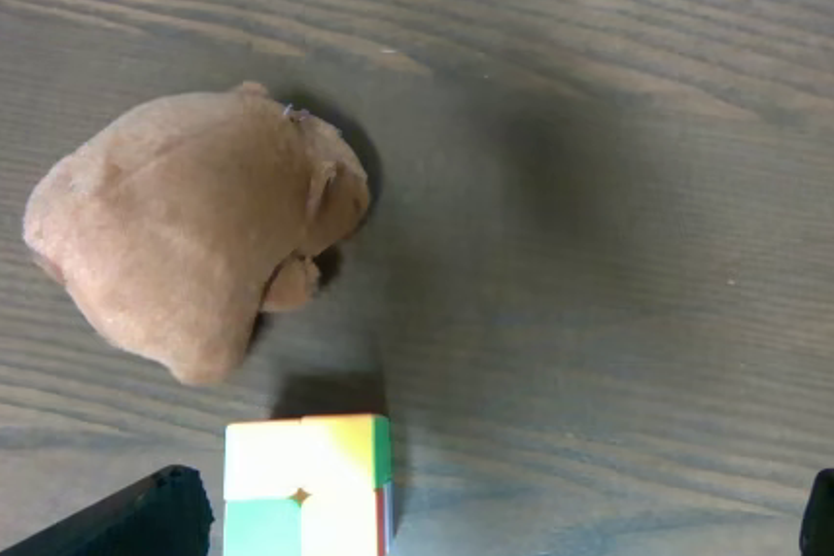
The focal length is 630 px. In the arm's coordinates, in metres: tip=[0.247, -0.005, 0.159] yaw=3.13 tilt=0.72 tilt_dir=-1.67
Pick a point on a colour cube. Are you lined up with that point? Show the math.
Colour cube: pixel (308, 492)
Where the gripper would land if lowered straight down: (462, 469)
Gap right in the image ≈ -0.051 m
Gap up in the image ≈ -0.007 m
Image right, in the arm's axes = (cos(yaw), sin(yaw)) = (cos(3.13), sin(3.13)) = (-1.000, 0.012)
Image up, in the arm's axes = (-sin(yaw), cos(yaw)) = (-0.012, -1.000)
Move = gap right * image right + gap up * image up = -0.051 * (-1.000, 0.012) + (-0.007) * (-0.012, -1.000) = (0.051, 0.006) m
Goal = tip + move = (0.247, -0.005) + (0.051, 0.006) = (0.298, 0.001) m
Length of the move = sqrt(0.051^2 + 0.006^2) = 0.051 m
Lined up (within 0.02 m)? 0.051 >= 0.02, so no
